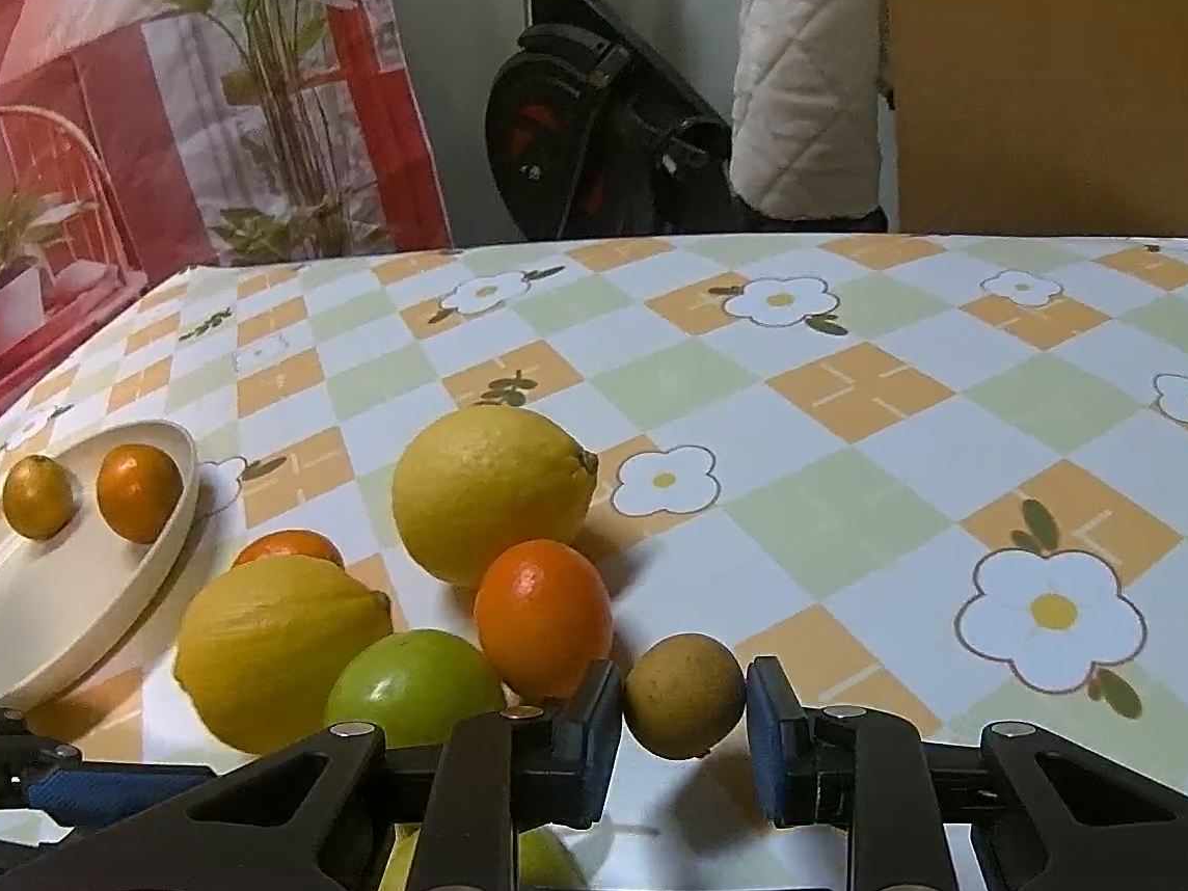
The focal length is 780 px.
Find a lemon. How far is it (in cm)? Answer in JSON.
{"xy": [490, 477], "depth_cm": 21.4}
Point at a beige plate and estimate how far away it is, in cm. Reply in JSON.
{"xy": [29, 603], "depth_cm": 27.3}
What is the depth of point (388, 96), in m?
1.036
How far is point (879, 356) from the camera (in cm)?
32.3
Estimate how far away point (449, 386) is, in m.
0.359
